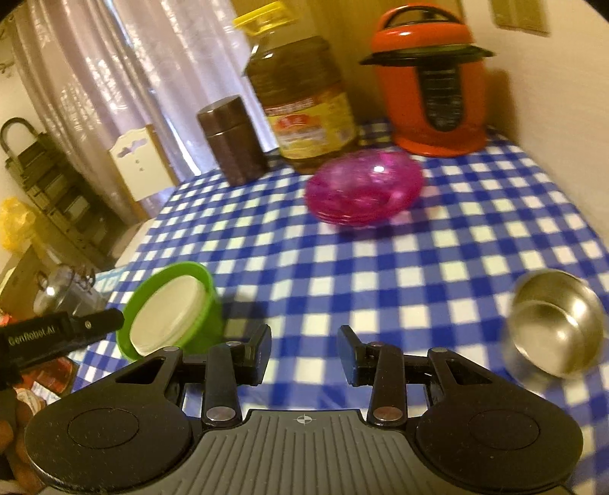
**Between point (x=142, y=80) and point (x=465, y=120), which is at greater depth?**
point (x=142, y=80)

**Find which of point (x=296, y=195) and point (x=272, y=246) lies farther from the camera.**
point (x=296, y=195)

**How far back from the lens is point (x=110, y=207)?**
around 1.941 metres

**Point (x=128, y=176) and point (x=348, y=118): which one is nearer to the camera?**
point (x=348, y=118)

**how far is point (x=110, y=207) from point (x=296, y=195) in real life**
around 2.169 metres

